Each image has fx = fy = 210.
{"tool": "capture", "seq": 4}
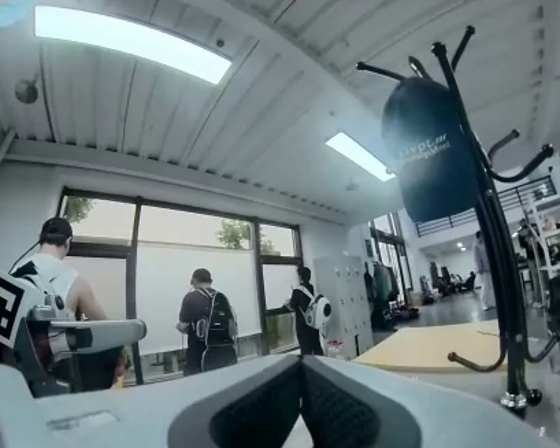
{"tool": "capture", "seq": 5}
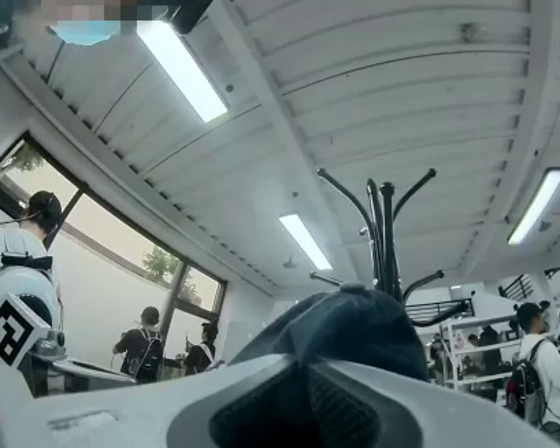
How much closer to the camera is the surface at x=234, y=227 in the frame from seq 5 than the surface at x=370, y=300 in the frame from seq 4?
0.9 meters

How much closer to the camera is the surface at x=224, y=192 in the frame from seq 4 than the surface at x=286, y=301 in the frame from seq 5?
1.4 meters

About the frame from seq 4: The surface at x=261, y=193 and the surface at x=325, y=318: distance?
roughly 2.0 meters

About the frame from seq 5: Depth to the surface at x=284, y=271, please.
roughly 3.7 meters

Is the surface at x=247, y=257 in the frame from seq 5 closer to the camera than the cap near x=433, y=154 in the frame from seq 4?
no

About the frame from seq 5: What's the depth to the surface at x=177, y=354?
roughly 2.4 meters

